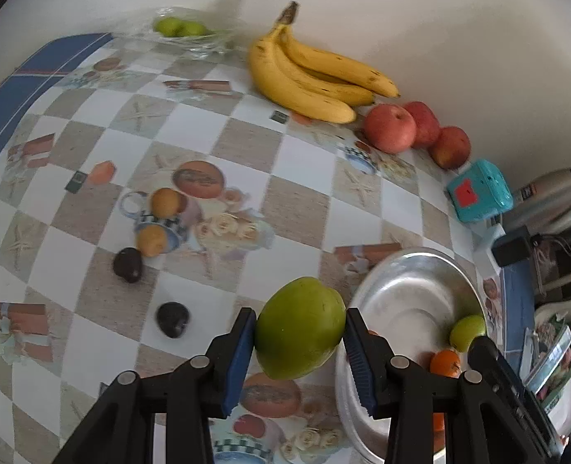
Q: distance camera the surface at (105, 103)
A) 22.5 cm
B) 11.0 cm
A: A
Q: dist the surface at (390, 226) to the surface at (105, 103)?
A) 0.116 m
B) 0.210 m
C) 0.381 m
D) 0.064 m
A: C
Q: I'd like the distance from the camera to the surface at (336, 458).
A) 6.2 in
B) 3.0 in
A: A
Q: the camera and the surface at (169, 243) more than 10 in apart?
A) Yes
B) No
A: B
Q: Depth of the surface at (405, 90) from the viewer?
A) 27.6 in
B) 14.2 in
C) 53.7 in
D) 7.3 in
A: B
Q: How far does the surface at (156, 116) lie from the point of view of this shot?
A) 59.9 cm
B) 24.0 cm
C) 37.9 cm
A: B
